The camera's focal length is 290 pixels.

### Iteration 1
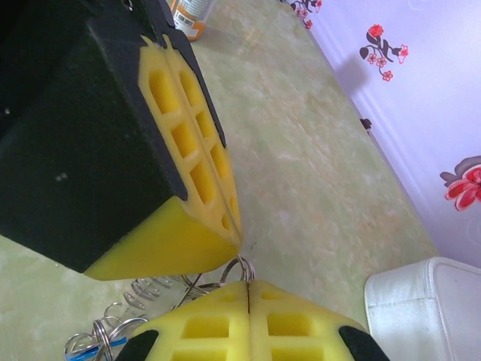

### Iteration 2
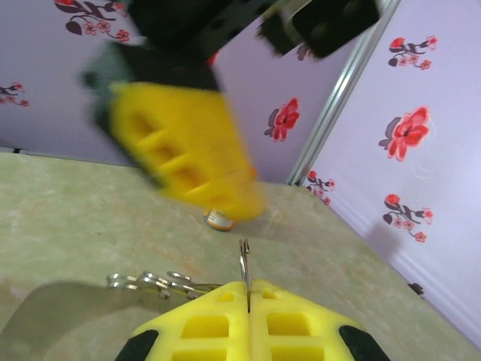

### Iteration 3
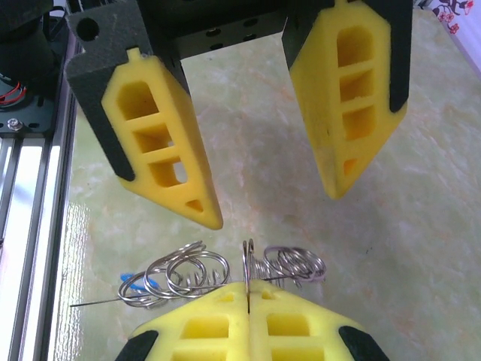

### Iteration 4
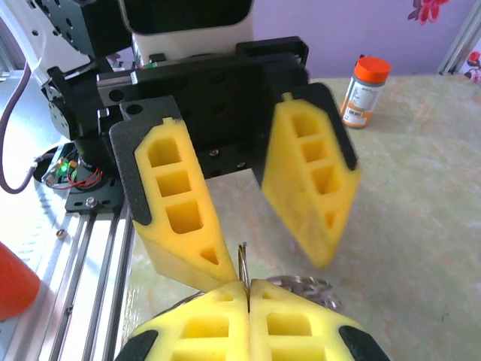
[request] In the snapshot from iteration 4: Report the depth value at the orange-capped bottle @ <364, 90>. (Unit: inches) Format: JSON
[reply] {"estimate_in": 18.3}
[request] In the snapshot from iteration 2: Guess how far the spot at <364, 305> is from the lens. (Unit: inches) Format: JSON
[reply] {"estimate_in": 17.7}
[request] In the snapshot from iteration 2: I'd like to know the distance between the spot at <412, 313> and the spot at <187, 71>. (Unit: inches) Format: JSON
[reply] {"estimate_in": 21.2}
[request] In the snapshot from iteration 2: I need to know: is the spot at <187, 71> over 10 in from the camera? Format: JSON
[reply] {"estimate": false}
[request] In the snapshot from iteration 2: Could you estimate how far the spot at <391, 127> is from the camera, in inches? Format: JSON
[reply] {"estimate_in": 25.5}
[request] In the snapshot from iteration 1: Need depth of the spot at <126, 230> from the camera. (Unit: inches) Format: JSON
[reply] {"estimate_in": 2.5}
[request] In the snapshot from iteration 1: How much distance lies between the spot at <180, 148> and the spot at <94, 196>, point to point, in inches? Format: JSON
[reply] {"estimate_in": 0.9}
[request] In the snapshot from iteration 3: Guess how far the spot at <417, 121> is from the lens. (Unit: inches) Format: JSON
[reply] {"estimate_in": 18.6}
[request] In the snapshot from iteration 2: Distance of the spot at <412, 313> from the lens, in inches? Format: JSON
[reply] {"estimate_in": 18.8}
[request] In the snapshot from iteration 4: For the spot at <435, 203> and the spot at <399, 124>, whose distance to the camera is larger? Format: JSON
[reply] {"estimate": "spot at <399, 124>"}
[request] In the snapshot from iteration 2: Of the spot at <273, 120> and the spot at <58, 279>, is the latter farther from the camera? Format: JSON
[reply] {"estimate": false}
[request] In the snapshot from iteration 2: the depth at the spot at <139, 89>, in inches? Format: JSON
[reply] {"estimate_in": 3.6}
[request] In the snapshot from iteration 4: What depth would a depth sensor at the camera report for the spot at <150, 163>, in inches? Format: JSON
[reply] {"estimate_in": 4.0}
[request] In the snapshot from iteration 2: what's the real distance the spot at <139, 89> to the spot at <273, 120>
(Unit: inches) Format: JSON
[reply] {"estimate_in": 26.2}
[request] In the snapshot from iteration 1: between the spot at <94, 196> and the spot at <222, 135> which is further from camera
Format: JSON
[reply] {"estimate": "spot at <222, 135>"}
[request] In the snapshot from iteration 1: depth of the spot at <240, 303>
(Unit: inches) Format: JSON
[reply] {"estimate_in": 3.0}
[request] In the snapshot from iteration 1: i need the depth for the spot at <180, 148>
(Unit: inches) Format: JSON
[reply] {"estimate_in": 2.9}
